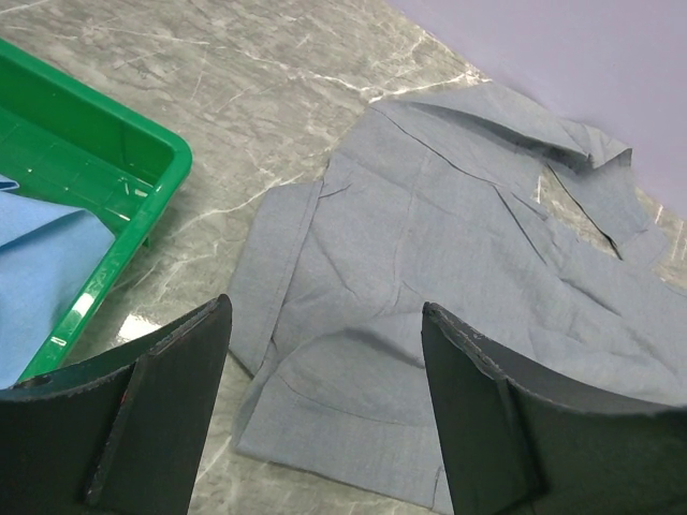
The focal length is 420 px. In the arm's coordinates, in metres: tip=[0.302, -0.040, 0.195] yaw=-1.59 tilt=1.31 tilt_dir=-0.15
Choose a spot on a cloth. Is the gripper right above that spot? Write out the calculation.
Cloth: at (421, 214)
Spot straight below the gripper: (228, 372)
Gap right in the image ~ 0.168 m
Gap up in the image ~ 0.162 m
Image right, in the arm's axes = (cos(yaw), sin(yaw)) = (cos(-1.59), sin(-1.59)) = (-0.019, -1.000)
Image up, in the arm's axes = (-sin(yaw), cos(yaw)) = (1.000, -0.019)
Move = gap right * image right + gap up * image up = 0.168 * (-0.019, -1.000) + 0.162 * (1.000, -0.019) = (0.159, -0.171) m
New position = tip + move = (0.302, -0.040) + (0.159, -0.171) = (0.461, -0.211) m
Distance to move = sqrt(0.159**2 + (-0.171)**2) = 0.233 m
Lined up (within 0.02 m)? 0.233 >= 0.02, so no
